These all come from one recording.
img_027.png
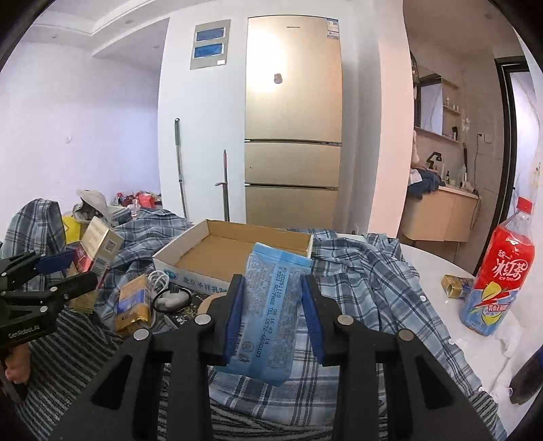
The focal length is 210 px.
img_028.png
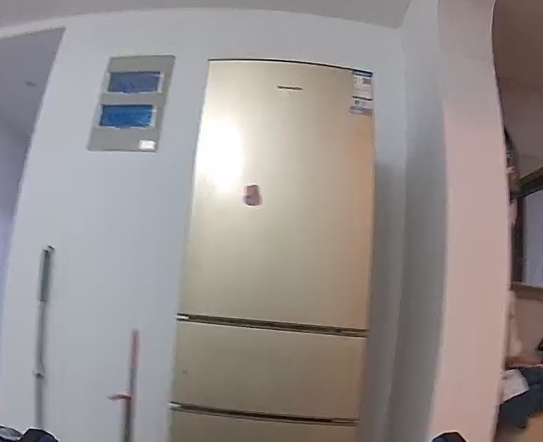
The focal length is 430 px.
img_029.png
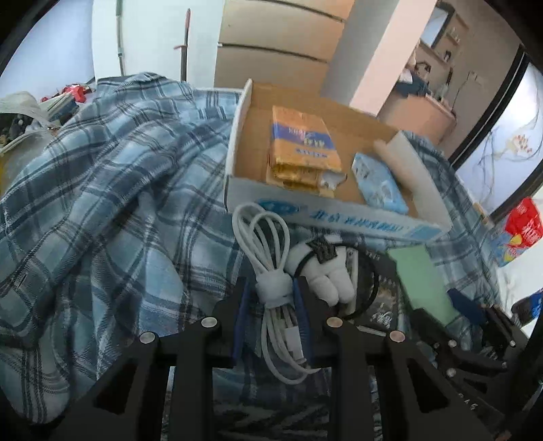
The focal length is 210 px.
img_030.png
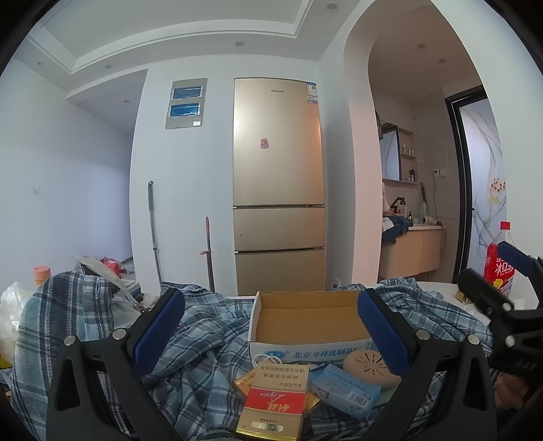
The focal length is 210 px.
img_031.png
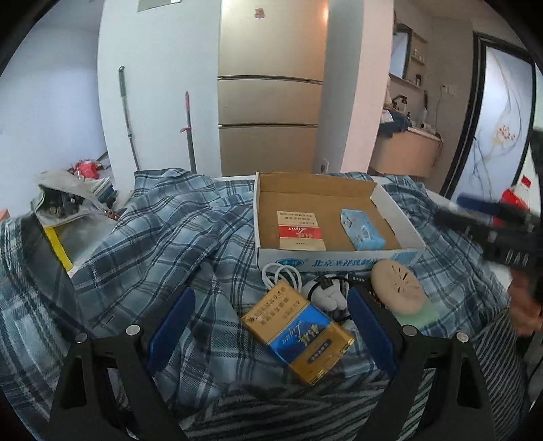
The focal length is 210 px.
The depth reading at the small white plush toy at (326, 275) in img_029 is 124 mm.
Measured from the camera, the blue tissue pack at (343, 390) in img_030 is 154 mm away.
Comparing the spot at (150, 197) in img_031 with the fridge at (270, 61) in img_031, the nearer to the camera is the spot at (150, 197) in img_031.
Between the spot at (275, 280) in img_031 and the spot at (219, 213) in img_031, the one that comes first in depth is the spot at (275, 280) in img_031.
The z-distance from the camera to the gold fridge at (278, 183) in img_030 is 1127 mm.
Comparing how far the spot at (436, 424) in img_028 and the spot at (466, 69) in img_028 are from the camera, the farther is the spot at (466, 69) in img_028.
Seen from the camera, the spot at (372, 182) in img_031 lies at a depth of 370 mm.
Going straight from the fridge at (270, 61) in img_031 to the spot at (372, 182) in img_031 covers 799 mm.
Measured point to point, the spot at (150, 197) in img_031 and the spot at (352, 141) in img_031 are 1249 mm apart.
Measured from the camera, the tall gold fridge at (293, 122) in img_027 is 985 mm away.
